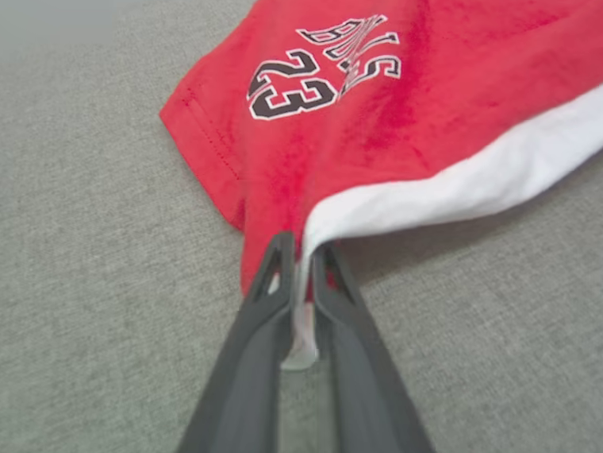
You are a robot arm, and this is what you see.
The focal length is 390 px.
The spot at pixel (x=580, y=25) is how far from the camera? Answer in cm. Approximately 12.5 cm.
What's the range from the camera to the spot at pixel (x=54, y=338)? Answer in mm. Somewhere near 125 mm.
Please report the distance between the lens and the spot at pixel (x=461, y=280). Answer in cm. Roughly 12.0 cm from the viewpoint.
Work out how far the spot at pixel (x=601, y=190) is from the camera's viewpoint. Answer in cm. 13.2 cm from the camera.
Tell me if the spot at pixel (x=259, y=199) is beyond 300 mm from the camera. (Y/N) N
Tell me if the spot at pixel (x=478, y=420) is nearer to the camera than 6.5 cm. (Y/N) N
